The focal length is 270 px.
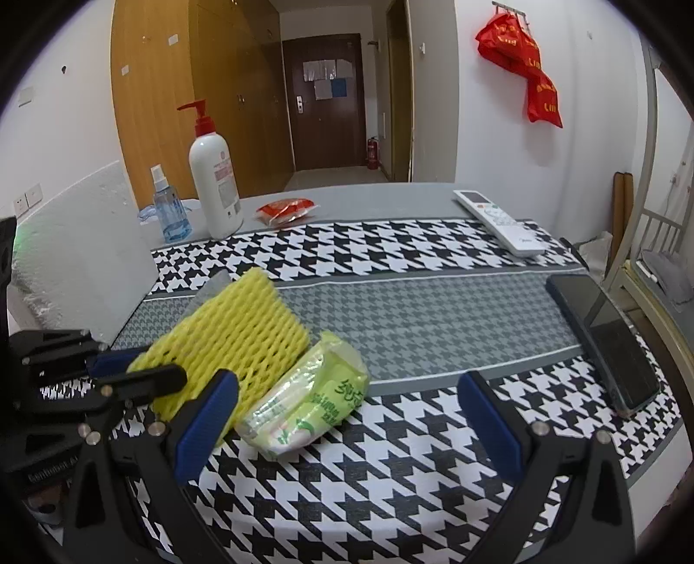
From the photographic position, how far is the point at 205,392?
0.280 feet

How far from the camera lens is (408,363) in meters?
0.169

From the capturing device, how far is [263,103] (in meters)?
1.940

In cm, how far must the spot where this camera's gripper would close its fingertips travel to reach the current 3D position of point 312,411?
2.8

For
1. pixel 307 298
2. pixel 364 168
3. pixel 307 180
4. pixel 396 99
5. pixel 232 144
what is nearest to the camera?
pixel 307 298

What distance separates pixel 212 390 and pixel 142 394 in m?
0.053

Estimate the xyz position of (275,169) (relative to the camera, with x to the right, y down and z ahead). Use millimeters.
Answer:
(-755, -1325, 2509)

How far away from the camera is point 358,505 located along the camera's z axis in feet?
0.338

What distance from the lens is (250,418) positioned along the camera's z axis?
0.110 meters

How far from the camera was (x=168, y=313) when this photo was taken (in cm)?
22.3

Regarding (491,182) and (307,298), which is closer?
(307,298)

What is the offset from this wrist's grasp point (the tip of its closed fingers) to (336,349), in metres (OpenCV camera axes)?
(-0.007, -0.008, 0.006)

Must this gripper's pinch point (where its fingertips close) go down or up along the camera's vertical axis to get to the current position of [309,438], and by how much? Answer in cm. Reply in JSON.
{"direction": "down", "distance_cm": 3.1}

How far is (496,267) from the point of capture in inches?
9.65

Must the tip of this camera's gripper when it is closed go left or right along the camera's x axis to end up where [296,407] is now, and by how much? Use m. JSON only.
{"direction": "left", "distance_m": 0.025}

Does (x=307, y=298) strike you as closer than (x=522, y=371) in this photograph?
No

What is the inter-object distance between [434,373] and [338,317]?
0.281 feet

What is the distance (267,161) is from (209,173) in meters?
2.338

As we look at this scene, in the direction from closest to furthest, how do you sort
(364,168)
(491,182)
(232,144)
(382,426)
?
(382,426)
(491,182)
(232,144)
(364,168)

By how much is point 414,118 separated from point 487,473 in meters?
2.041

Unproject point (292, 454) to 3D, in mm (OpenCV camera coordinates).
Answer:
(-31, 88, 127)

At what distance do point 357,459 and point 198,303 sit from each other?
157 mm

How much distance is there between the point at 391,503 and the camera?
0.336ft

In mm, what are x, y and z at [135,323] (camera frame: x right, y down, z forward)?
(-226, 30, 215)

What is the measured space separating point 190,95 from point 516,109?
1616 millimetres

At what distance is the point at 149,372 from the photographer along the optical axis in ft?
0.342

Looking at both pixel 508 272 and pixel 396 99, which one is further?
pixel 396 99
